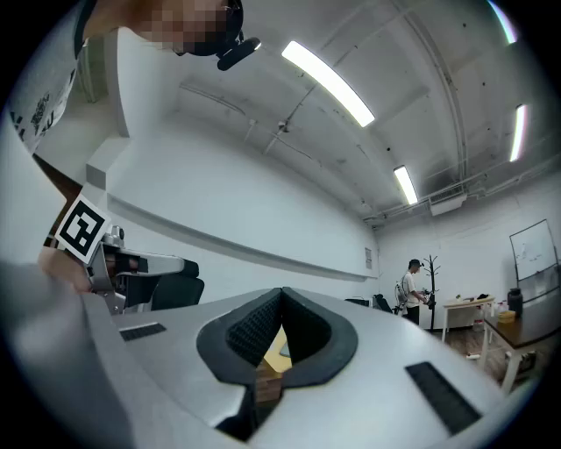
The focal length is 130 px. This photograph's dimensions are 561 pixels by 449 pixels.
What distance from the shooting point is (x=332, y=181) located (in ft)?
8.364

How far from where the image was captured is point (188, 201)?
4.313 feet

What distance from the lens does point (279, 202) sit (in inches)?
79.27

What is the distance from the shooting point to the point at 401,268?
2845mm

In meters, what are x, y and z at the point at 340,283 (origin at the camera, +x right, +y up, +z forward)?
(1.198, -1.267, 2.487)

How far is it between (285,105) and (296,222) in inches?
70.41

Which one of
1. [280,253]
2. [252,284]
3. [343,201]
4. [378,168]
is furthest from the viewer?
[343,201]

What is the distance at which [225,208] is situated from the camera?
5.044 feet

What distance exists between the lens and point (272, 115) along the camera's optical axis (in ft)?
5.568

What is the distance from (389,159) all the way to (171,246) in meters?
3.721

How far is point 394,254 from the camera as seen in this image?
10.249 ft

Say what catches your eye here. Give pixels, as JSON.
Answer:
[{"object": "person", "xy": [412, 289]}]

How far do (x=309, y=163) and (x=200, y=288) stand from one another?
2.489 meters

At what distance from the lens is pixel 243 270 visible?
157.3 centimetres

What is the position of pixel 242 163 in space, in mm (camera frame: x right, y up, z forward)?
(-606, 888, 1845)

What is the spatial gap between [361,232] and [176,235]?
3.887 m

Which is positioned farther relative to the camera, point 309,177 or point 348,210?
point 348,210

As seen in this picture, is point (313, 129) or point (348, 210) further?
point (348, 210)
